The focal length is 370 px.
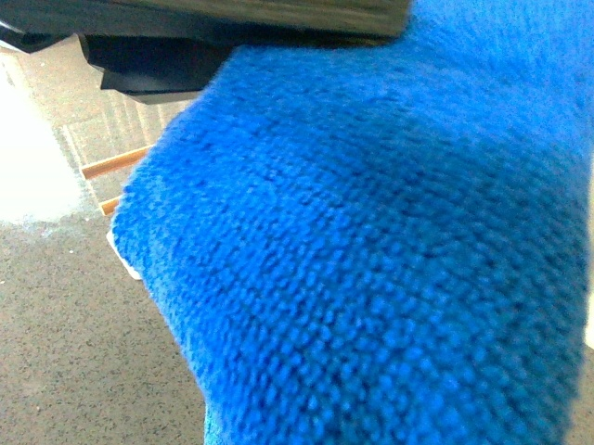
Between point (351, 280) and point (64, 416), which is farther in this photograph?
point (64, 416)

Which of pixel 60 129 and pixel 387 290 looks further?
pixel 60 129

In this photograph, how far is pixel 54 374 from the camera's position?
38.9cm

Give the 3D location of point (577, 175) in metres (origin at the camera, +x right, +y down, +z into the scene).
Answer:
(0.053, -0.010, 0.069)

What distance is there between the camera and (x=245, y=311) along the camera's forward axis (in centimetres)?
6.4

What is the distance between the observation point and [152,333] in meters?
0.429

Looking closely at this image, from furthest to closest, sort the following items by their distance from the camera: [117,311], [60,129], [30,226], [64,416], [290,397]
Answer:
[60,129] > [30,226] > [117,311] > [64,416] > [290,397]

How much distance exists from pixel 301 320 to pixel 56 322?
0.485 meters

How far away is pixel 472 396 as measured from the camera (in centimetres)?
5.2

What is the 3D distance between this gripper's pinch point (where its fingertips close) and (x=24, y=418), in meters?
0.406

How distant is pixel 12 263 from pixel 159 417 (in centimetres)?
33.2

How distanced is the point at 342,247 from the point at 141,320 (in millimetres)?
441

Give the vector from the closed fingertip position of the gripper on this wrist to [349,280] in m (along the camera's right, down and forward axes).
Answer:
(0.001, -0.014, -0.040)

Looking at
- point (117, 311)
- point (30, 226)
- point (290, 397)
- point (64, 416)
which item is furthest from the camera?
point (30, 226)

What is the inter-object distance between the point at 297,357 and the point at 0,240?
657mm

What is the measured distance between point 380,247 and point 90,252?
561 millimetres

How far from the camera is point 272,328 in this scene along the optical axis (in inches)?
2.41

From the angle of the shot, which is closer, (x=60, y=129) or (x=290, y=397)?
(x=290, y=397)

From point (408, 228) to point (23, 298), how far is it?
550 millimetres

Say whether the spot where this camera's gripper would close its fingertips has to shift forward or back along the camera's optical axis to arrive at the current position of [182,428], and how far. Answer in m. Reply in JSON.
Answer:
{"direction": "forward", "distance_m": 0.248}

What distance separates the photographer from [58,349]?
410 mm

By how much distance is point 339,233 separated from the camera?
0.064 meters

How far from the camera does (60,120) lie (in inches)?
34.06

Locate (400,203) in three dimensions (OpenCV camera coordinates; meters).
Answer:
(0.018, -0.004, 0.065)

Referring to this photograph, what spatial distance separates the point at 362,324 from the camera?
5.8cm

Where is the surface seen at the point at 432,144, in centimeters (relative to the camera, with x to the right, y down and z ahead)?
(2.6, -1.6, 6.9)

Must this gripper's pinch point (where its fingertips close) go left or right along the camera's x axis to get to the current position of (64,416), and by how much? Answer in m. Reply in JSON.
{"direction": "left", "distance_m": 0.234}
